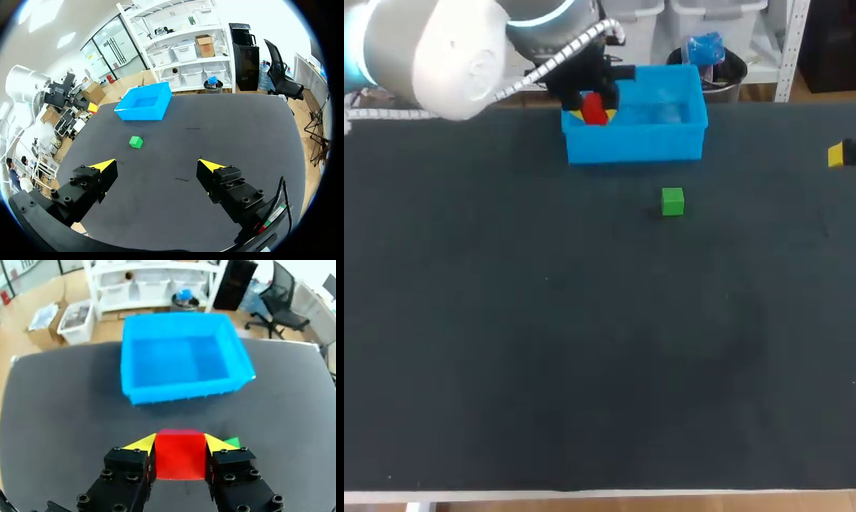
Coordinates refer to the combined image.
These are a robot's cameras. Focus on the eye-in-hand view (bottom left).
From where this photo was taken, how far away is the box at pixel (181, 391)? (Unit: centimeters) I'd estimate 25.3 cm.
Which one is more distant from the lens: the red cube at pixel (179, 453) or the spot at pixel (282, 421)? The spot at pixel (282, 421) is further.
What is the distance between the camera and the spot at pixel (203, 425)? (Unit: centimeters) Close to 27.6 cm.
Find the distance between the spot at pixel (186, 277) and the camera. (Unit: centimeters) The camera is 119.0 cm from the spot at pixel (186, 277).
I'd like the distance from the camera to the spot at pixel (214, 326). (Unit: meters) Close to 0.331 m.
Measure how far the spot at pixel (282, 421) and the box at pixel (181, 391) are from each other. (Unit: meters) About 0.265 m apart.
